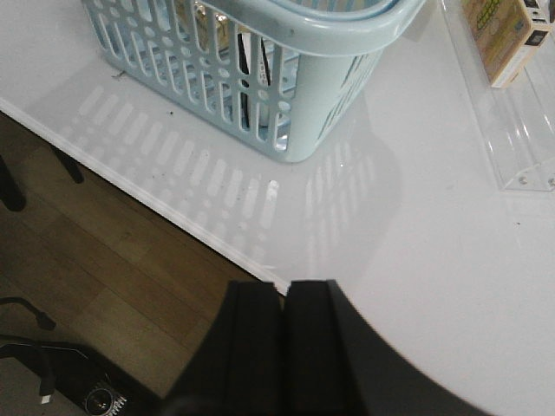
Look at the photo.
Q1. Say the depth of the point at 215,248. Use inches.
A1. Maybe 14.6 inches.

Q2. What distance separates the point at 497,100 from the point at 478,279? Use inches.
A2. My estimate is 9.2 inches.

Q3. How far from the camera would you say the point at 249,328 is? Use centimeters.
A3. 9.0 centimeters, roughly.

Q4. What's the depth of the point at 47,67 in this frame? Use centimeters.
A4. Estimated at 45.2 centimeters.

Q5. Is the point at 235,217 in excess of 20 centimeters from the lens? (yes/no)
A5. Yes

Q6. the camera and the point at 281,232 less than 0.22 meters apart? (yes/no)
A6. No

